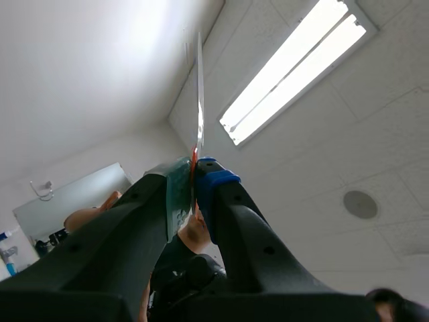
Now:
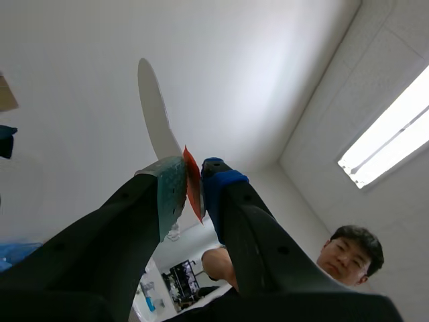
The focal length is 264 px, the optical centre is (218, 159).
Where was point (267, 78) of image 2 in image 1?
[149, 20]
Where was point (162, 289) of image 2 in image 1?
[30, 254]
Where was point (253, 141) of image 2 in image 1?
[138, 93]
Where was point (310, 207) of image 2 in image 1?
hidden
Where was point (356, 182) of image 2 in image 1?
[233, 139]
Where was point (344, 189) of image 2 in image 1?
[224, 146]
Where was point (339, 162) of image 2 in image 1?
[220, 120]
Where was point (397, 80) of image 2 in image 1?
[269, 44]
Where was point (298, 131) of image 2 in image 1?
[186, 88]
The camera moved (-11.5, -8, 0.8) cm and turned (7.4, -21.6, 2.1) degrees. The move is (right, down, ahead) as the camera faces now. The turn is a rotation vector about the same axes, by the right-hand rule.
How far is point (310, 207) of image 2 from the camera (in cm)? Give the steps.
Match in image 1: hidden, so can't triangulate
Depth by eye ~ 251.2 cm
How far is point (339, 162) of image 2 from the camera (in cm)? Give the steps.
Match in image 1: (220, 120)
Lens distortion: small
With the camera's turn undone = (220, 120) rotated by (-7.4, 21.6, -2.1) degrees = (323, 151)
Disparity in x = 323 - 339 = -16 px
Pixels from centre = 323 - 218 = 105 px
Depth = (focal length * move right - pixels from centre * move ahead) / disparity = (264 * (-11.5) - 105 * 0.8) / (-16) = (-3036 - 84) / (-16) = -3120 / (-16) = 195.0 cm
